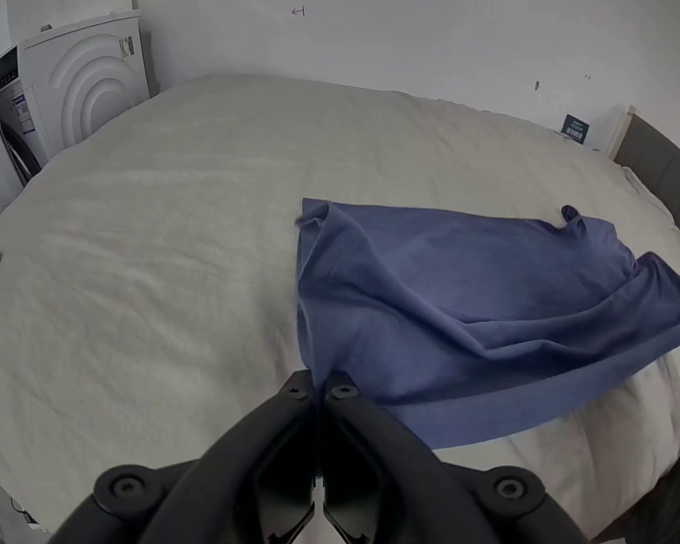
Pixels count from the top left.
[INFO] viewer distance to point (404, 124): 57 centimeters
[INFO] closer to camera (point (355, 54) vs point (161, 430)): Point (161, 430)
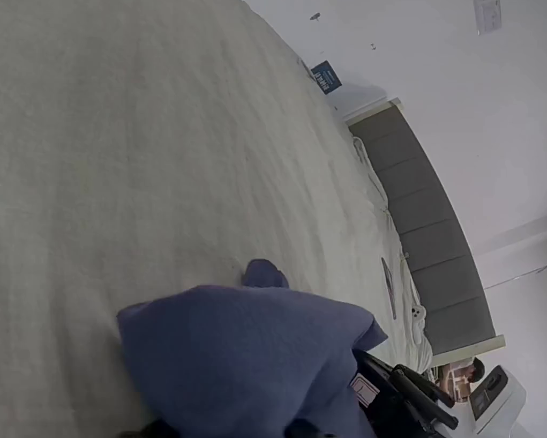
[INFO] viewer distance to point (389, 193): 126 centimeters
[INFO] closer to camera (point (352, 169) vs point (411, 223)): Point (352, 169)
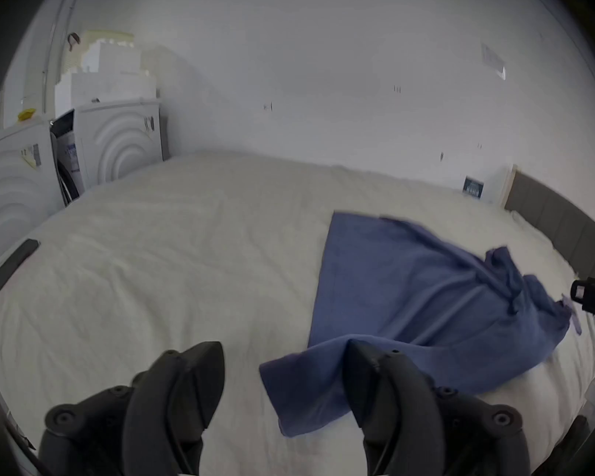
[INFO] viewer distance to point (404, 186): 79 centimeters
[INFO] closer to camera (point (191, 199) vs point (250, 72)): Point (191, 199)
